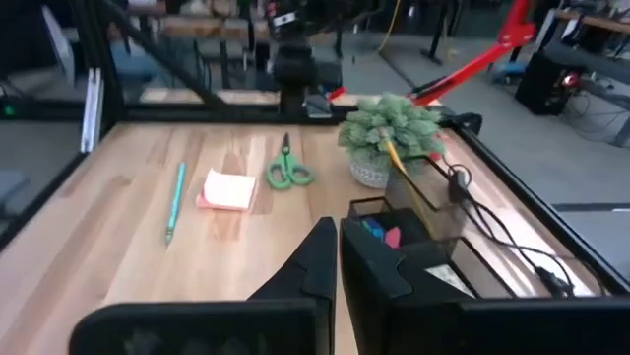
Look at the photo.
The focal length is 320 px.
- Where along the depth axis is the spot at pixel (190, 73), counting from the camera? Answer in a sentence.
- The spot at pixel (190, 73) has a depth from the camera of 62.8 cm.
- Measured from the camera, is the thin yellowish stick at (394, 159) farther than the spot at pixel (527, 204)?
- no
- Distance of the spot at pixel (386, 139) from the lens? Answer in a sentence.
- Seen from the camera, the spot at pixel (386, 139) lies at a depth of 44.3 cm.
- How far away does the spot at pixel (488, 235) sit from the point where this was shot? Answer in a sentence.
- The camera sees the spot at pixel (488, 235) at a depth of 45.1 cm.
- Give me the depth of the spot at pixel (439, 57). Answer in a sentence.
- The spot at pixel (439, 57) is at a depth of 436.2 cm.
